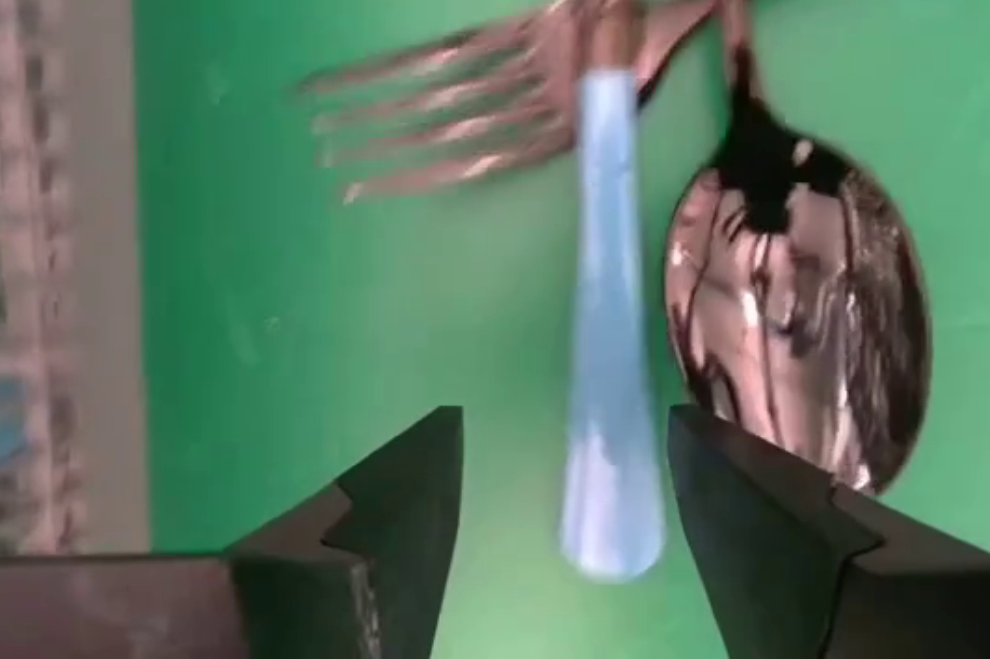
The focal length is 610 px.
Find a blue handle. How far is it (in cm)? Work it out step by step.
Pixel: (615, 531)
Opposite edges: (612, 69), (612, 581)
Apparent span = 581 - 69 = 512 px
Real span: about 10.0 cm
Distance = focal length * real span / apparent span = 610 * 10.0 / 512 = 11.9 cm
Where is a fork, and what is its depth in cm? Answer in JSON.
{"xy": [503, 107], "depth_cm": 11.4}
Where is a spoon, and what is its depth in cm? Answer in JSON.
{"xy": [797, 295], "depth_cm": 10.1}
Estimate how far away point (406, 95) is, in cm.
11.8
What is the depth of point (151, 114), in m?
0.13
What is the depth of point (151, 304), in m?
0.14
